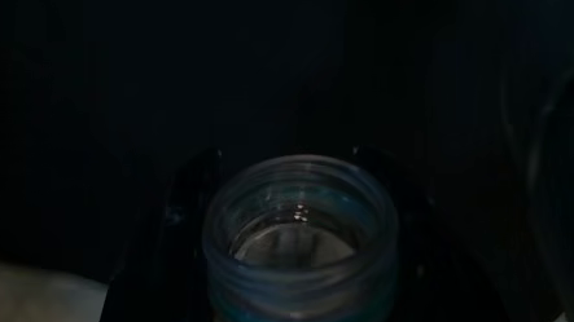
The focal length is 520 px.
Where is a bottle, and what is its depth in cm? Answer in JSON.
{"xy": [302, 229], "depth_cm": 8.6}
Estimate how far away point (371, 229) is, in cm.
8.0
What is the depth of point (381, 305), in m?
0.072
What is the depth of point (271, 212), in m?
0.086
